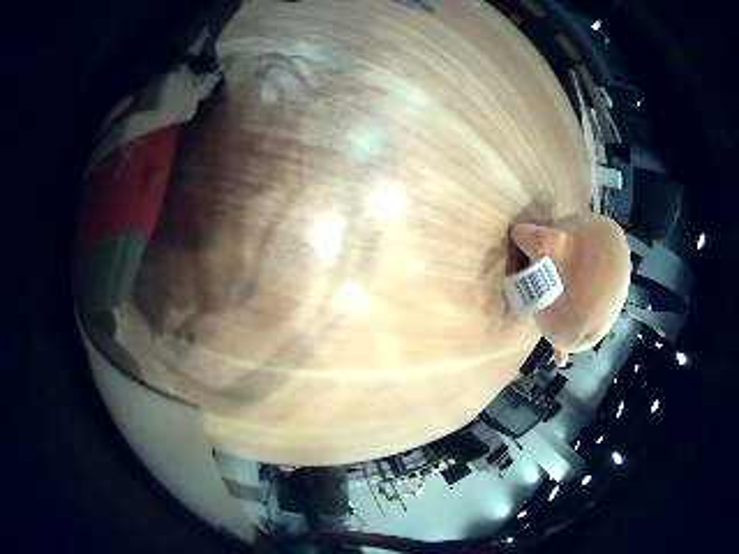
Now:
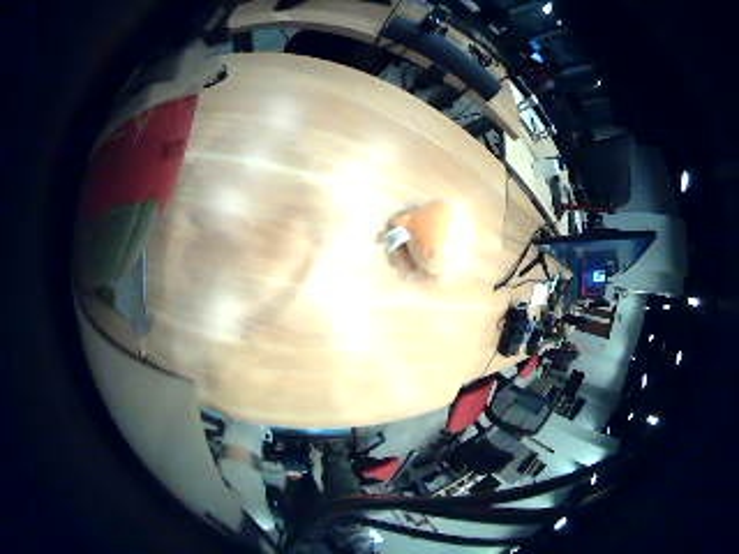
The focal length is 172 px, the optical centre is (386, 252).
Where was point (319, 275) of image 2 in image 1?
[345, 354]
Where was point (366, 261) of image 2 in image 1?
[450, 316]
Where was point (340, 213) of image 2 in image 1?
[422, 194]
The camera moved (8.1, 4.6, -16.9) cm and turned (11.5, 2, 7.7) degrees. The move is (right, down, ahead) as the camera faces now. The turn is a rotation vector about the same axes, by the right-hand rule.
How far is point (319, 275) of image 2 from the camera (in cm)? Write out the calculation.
Match in image 1: (345, 354)
Lens distortion: too large to triangulate
Depth: about 24.6 cm
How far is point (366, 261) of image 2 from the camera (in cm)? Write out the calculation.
Match in image 1: (450, 316)
Lens distortion: small
With the camera's turn undone = (450, 316) rotated by (-11.5, -2, -7.7) degrees = (460, 348)
Parallax in x = 460 - 366 = 94 px
Pixels from centre = 460 - 386 = 74 px
Depth = (focal length * move right - pixels from centre * move ahead) / parallax = (172 * 8.1 - 74 * (-16.9)) / 94 = (1393.2 - (-1250.6)) / 94 = 2643.8 / 94 = 28.1 cm
